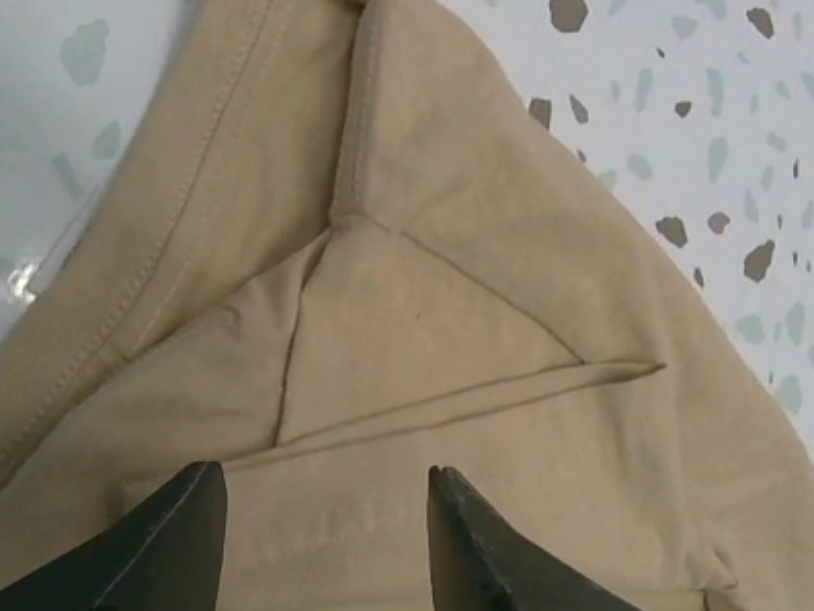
What distance lies between the tan cloth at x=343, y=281 and the tips of the gripper in millimetres? -> 80 mm
